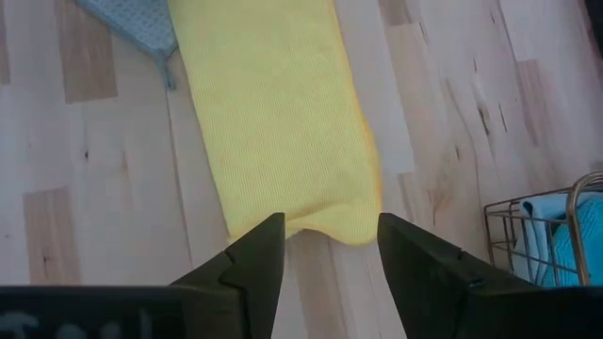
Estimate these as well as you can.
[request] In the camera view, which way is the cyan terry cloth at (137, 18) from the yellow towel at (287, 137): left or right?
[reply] left
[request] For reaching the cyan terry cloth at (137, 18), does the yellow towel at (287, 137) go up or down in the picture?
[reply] up
